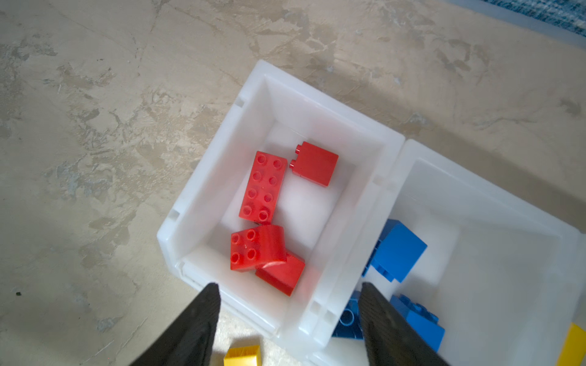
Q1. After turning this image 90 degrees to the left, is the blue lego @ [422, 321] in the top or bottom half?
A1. top

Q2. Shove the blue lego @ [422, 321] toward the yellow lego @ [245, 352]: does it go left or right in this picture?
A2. left

